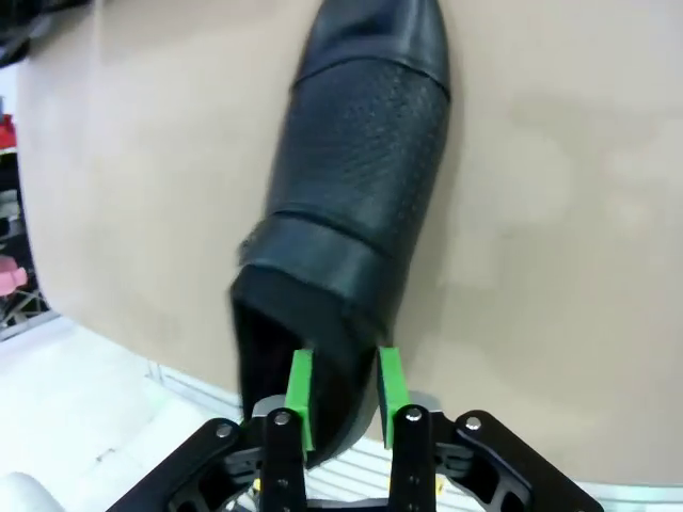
Operator: What depth would a depth sensor at the camera report for point [305, 341]? A rough figure will do. Use a full sentence.
Robot: In camera coordinates, point [305, 341] has a depth of 13 cm.
Operator: What's the camera depth reading for point [640, 57]? A rough figure will do. Use a full sentence.
Robot: Point [640, 57] is at a depth of 13 cm.
Operator: Which sits in front relative to the camera, point [489, 373] or point [505, 472]? Use a full sentence.
Robot: Of the two, point [489, 373] and point [505, 472], the one nearest the camera is point [505, 472].
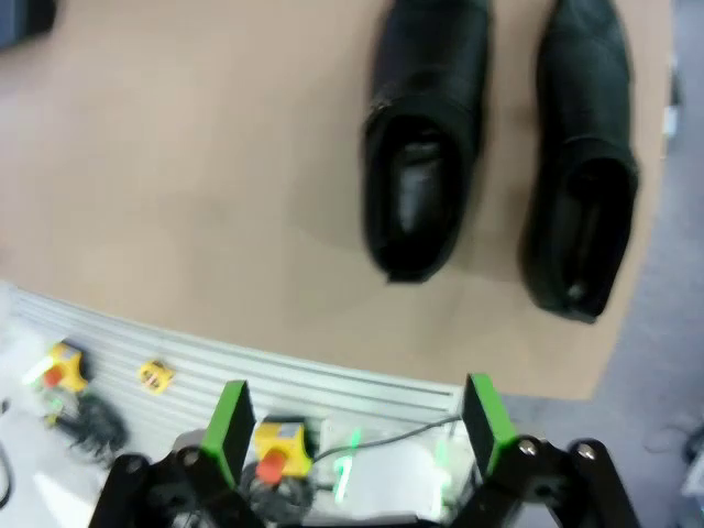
Operator: What depth would a depth sensor at the camera report for point [282, 253]? A rough figure will do. Use a full sentence.
Robot: In camera coordinates, point [282, 253] has a depth of 37 cm.
Operator: What's the camera depth reading for point [453, 279]? A rough figure will do. Use a full sentence.
Robot: Point [453, 279] is at a depth of 35 cm.
Operator: Which sits in front relative to the camera, point [88, 398] or point [341, 496]? Use a full sentence.
Robot: Of the two, point [88, 398] and point [341, 496], the one nearest the camera is point [341, 496].
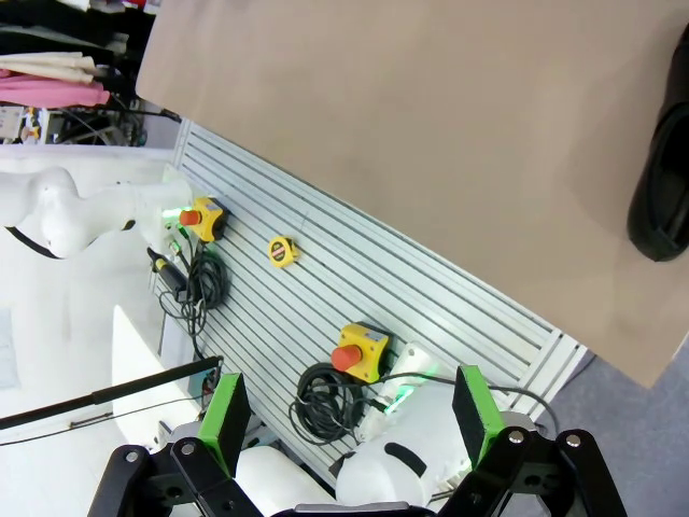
Operator: What depth would a depth sensor at the camera report for point [207, 267]? A rough figure will do. Use a full sentence.
Robot: In camera coordinates, point [207, 267] has a depth of 92 cm.
Operator: What's the camera depth reading for point [641, 35]? A rough figure will do. Use a full sentence.
Robot: Point [641, 35] is at a depth of 27 cm.
Operator: Which sits in front relative to the camera, point [151, 137] or point [601, 413]? Use a full sentence.
Robot: Of the two, point [151, 137] and point [601, 413], the one nearest the camera is point [601, 413].
